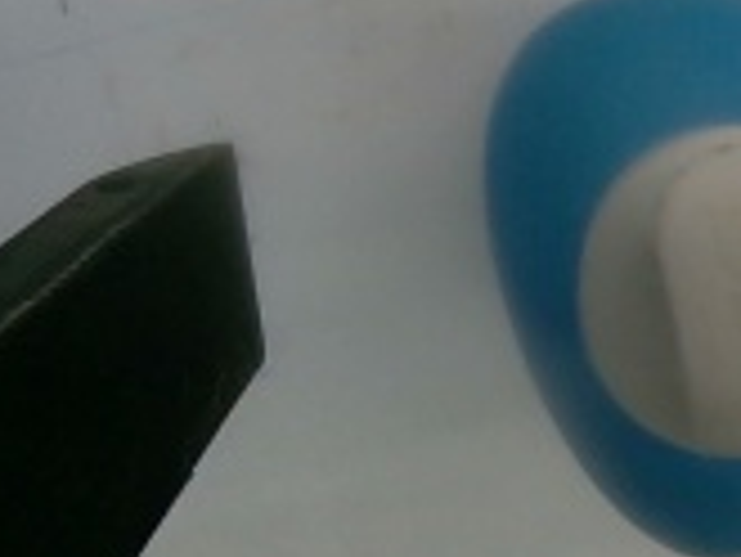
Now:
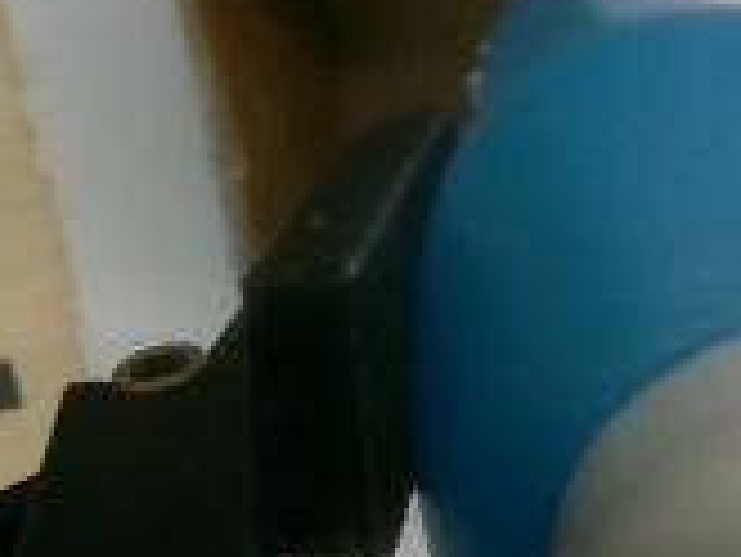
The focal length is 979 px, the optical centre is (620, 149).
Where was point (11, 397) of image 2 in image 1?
out of view
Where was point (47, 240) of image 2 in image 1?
out of view
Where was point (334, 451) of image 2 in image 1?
on the gripper
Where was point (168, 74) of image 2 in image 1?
out of view
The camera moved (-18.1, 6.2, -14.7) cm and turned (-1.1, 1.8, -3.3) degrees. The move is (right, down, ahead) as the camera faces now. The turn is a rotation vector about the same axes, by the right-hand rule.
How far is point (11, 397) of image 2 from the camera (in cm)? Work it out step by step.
Match in image 1: out of view, so can't triangulate
Depth by eye ≈ 42.2 cm
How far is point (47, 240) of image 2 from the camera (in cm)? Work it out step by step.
Match in image 1: out of view, so can't triangulate
Depth by eye ≈ 41.6 cm
